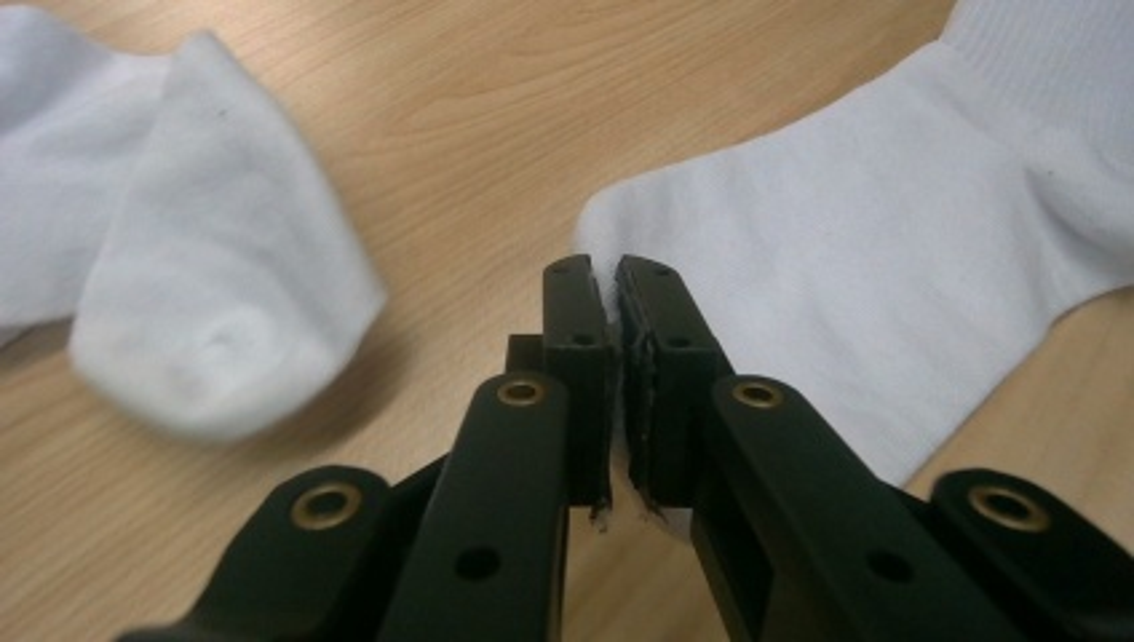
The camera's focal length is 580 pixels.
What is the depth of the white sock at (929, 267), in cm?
17.1
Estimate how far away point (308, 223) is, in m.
0.136
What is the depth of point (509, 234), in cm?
16.6
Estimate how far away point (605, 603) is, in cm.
12.8
